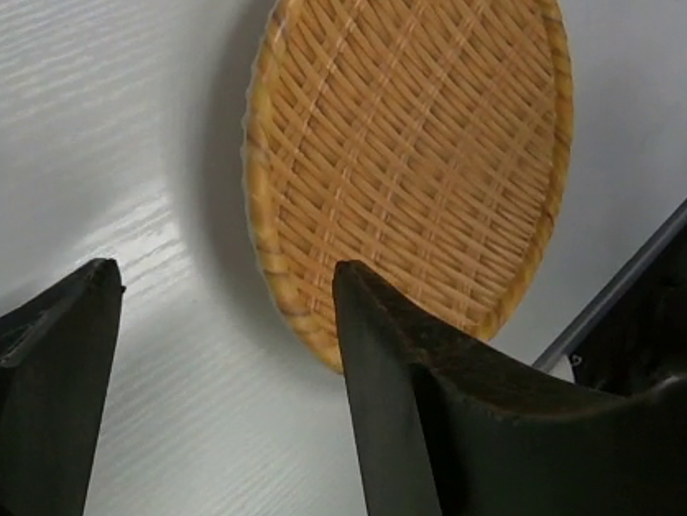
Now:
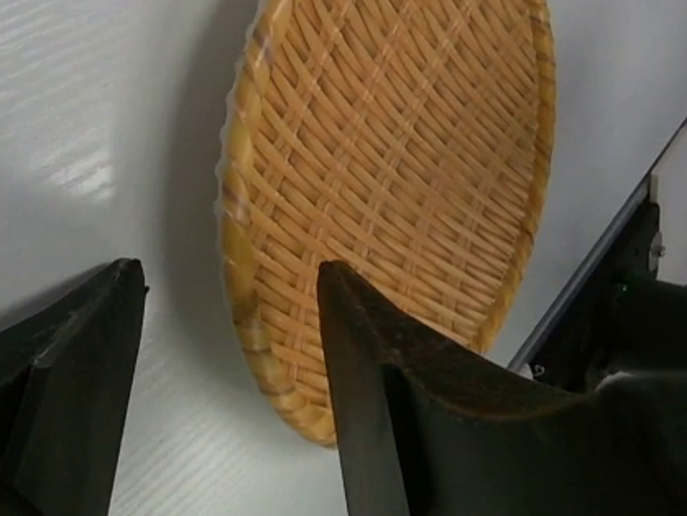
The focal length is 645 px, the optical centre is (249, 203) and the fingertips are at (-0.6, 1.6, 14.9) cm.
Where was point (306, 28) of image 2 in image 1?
[321, 15]
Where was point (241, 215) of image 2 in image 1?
[263, 159]
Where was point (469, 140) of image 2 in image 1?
[486, 125]
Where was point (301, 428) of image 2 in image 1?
[318, 351]
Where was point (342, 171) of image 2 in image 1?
[360, 141]
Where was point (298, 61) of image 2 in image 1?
[314, 41]
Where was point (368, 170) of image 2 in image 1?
[386, 143]
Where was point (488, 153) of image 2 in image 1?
[506, 138]
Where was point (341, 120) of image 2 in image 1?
[357, 97]
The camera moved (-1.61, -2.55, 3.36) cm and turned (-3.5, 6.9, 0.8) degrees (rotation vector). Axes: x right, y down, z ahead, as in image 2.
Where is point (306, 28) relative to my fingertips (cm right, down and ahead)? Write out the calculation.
In image 1: (321, 15)
Lens distortion: small
Without the rotation = (321, 15) rotated by (3.5, -6.9, -0.8) degrees = (241, -28)
Disparity in x = 241 − 306 = -65 px
Pixels from centre = 241 − 249 = -8 px
Depth = (focal length × move right − pixels from centre × move ahead) ÷ disparity = (645 × (-1.61) − (-8) × 3.36) ÷ (-65) = (-1038.45 − (-26.88)) ÷ (-65) = -1011.57 ÷ (-65) = 15.6 cm
Right of the camera = (x − centre x) × depth ÷ focal length = (306 − 249) × 15.6 ÷ 645 = 1.4 cm
Down from the camera = (y − centre y) × depth ÷ focal length = (28 − 203) × 15.6 ÷ 645 = -4.2 cm
Offset = (right, down, depth) − fingertips = (1.4, -4.2, 15.6) − (-0.6, 1.6, 14.9) = (2.0, -5.8, 0.7) cm
Would closing now pinch that exact spot? no
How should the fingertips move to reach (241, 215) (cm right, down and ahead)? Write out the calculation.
In image 1: (263, 159)
Lens distortion: small
Without the rotation = (263, 159) rotated by (3.5, -6.9, -0.8) degrees = (184, 119)
Disparity in y = 119 − 215 = -96 px
Pixels from centre = 119 − 203 = -84 px
Depth = (focal length × move down − pixels from centre × move ahead) ÷ disparity = (645 × (-2.55) − (-84) × 3.36) ÷ (-96) = (-1644.75 − (-282.24)) ÷ (-96) = -1362.51 ÷ (-96) = 14.2 cm
Right of the camera = (x − centre x) × depth ÷ focal length = (241 − 249) × 14.2 ÷ 645 = -0.2 cm
Down from the camera = (y − centre y) × depth ÷ focal length = (215 − 203) × 14.2 ÷ 645 = 0.3 cm
Offset = (right, down, depth) − fingertips = (-0.2, 0.3, 14.2) − (-0.6, 1.6, 14.9) = (0.4, -1.3, -0.7) cm
Would closing now pinch that exact spot? maybe
